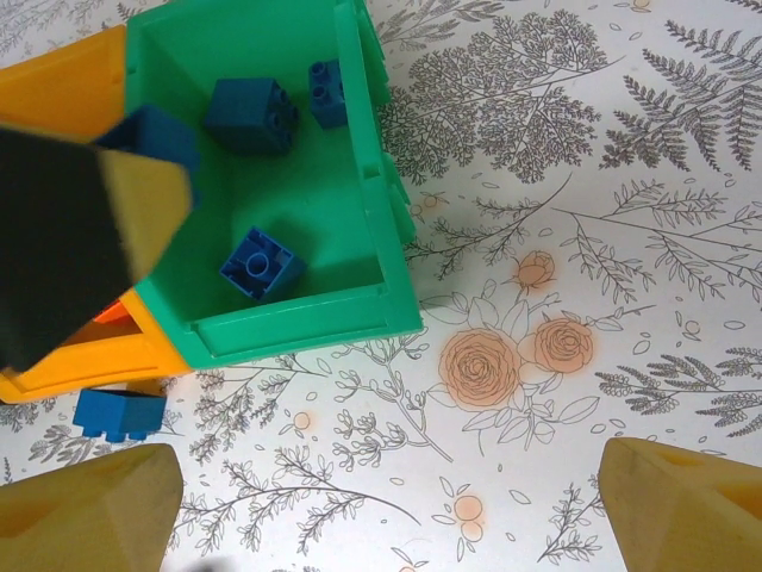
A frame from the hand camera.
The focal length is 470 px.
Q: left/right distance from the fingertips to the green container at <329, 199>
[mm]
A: Left: 32mm.
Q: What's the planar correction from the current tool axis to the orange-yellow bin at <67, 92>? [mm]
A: Left: 183mm and up: 61mm.
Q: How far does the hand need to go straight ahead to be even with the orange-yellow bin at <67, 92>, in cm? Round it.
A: About 22cm.
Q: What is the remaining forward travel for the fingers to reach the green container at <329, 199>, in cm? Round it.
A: About 20cm.
